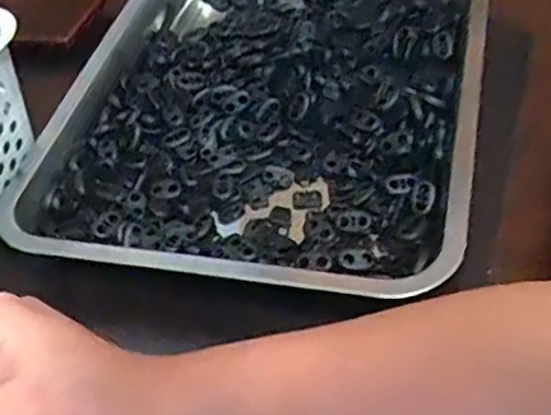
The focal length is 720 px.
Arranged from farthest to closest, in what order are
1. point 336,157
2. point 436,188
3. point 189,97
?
point 189,97, point 336,157, point 436,188

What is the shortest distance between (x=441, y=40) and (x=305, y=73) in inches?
4.03

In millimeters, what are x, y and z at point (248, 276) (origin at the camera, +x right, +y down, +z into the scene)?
(-14, 35, 362)

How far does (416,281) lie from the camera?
1.165 ft

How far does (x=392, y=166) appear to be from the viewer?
0.43 meters

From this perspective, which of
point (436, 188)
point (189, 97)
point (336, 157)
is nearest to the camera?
point (436, 188)

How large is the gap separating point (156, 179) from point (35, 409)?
0.21 meters

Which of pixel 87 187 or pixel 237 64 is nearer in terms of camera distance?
pixel 87 187

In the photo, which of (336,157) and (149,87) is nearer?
(336,157)

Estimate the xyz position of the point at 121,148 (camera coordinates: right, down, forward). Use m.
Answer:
(-0.103, -0.039, 0.478)

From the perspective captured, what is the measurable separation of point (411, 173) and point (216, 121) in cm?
14.1

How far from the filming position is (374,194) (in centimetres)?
42.9

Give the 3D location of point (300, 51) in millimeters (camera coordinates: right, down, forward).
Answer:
(17, -111, 513)

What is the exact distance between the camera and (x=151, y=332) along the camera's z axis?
0.44 metres

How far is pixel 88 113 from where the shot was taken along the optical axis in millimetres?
487

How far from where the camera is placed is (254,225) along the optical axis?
42.9cm

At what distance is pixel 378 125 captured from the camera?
0.46 m

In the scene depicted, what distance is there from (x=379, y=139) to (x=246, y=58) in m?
0.13

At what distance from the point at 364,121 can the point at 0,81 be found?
0.22 m

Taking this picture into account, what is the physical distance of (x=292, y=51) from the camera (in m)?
0.52

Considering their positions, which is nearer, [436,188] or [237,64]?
[436,188]

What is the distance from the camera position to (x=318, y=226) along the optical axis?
1.391ft

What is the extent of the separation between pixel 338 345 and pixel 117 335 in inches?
7.02
